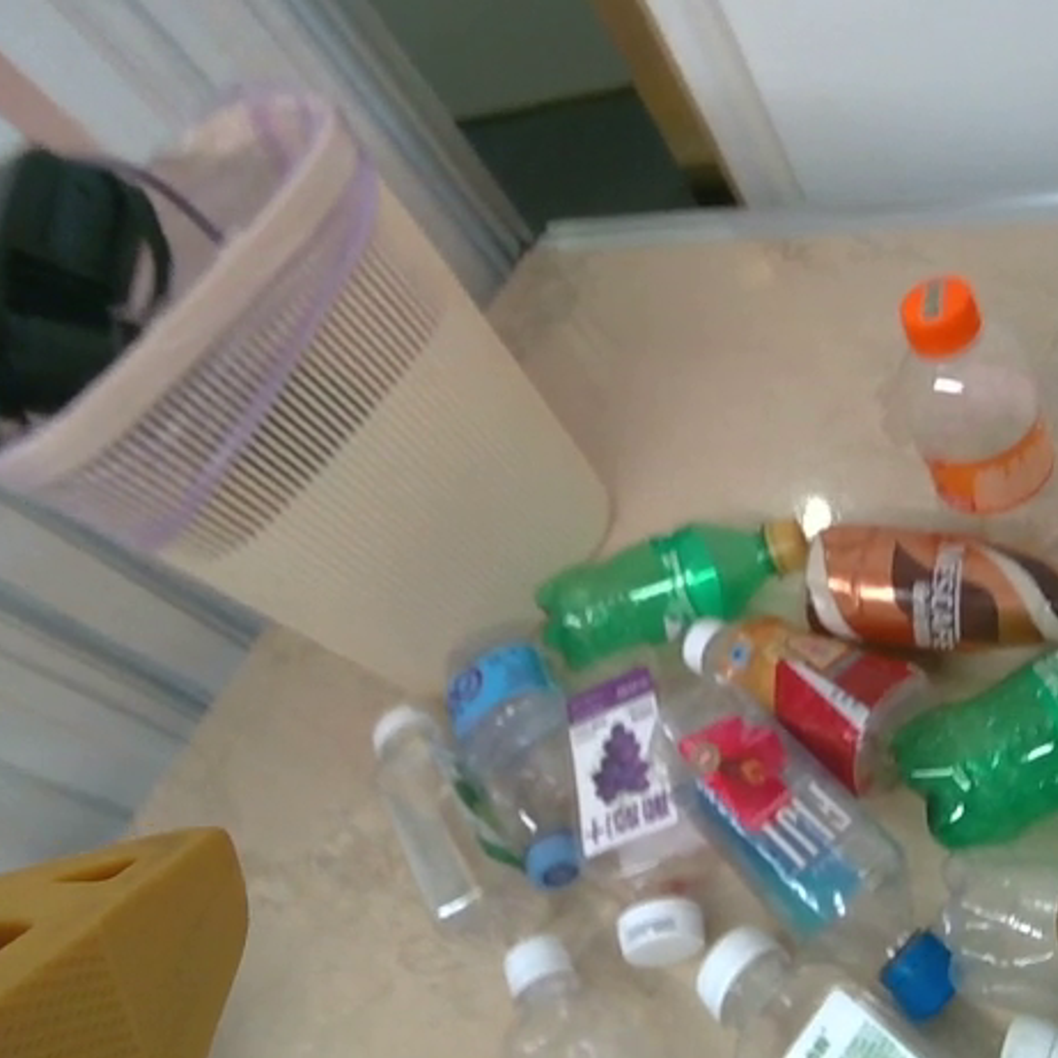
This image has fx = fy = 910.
- If you slide a sheet of paper down over the printed photo from its top edge, which of the blue-labelled bottle located at [790, 827] or the orange-capped bottle located at [967, 407] gets hidden first?
- the orange-capped bottle
- If a flashlight at the white cap located at [662, 930] were aimed straight at the orange-capped bottle located at [967, 407], which way across the photo would its beam point, left or right?
- right
- To widen the gap between the orange-capped bottle located at [967, 407] and the blue-labelled bottle located at [790, 827] by moving only the orange-capped bottle located at [967, 407], should it be shoved left or right in the image?
- right
